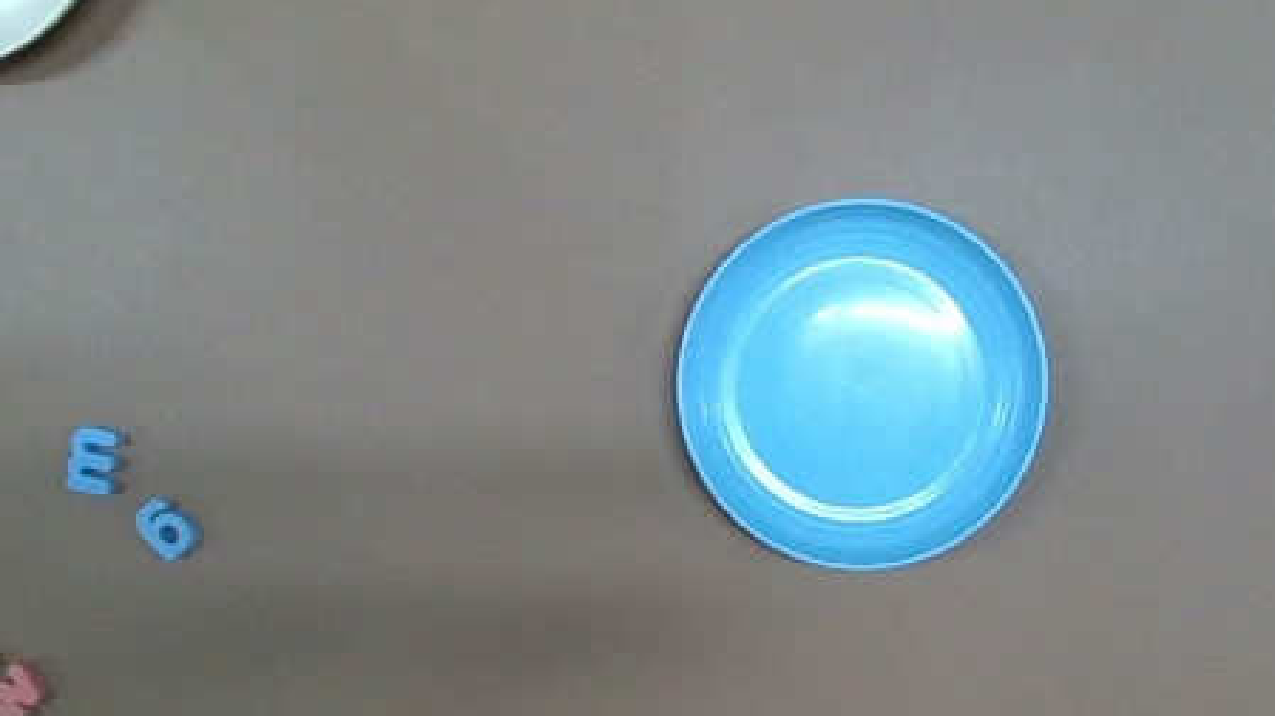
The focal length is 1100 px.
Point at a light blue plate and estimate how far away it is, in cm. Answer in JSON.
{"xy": [864, 370], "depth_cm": 60.5}
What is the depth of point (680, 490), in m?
0.618
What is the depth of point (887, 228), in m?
0.591
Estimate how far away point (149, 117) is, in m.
0.593
